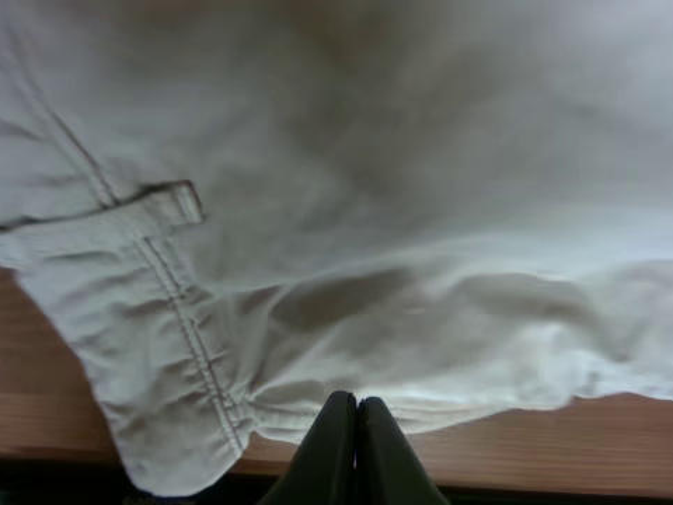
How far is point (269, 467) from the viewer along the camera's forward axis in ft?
0.995

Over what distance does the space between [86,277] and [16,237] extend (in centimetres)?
2.8

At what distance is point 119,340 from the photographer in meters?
0.204

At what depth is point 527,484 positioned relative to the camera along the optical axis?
0.968 ft

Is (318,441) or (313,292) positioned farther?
(313,292)

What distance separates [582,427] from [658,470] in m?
0.078

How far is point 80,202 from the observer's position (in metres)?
0.172

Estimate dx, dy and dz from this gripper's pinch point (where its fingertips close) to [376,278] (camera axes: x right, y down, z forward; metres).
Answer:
(0.012, -0.024, 0.087)

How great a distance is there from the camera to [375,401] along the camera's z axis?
88 mm

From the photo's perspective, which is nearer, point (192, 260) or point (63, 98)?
point (63, 98)

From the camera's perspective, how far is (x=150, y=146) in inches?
6.31

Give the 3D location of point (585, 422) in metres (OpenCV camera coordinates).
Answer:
(0.138, 0.095, 0.244)

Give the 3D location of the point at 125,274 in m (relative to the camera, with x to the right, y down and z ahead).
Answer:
(-0.086, 0.009, 0.189)

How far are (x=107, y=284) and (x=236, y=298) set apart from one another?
53 millimetres

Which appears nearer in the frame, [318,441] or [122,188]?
[318,441]

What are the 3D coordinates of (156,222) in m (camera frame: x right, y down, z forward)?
(-0.068, -0.011, 0.176)

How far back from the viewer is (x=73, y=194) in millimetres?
170

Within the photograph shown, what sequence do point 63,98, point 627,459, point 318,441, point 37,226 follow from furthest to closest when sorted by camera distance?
point 627,459
point 37,226
point 63,98
point 318,441

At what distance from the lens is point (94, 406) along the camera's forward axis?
266 mm

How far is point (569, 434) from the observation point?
0.829 feet

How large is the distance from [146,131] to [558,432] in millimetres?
258

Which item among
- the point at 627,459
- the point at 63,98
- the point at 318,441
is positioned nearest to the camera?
the point at 318,441

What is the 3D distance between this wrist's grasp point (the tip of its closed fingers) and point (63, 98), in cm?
13.8

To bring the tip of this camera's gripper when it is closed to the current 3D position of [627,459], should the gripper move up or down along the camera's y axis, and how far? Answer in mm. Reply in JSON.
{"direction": "down", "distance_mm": 93}

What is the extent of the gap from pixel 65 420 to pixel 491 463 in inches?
10.29

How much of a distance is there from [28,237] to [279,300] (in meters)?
0.099

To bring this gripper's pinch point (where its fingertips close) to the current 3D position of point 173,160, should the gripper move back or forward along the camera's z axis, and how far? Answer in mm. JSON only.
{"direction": "forward", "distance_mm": 68}
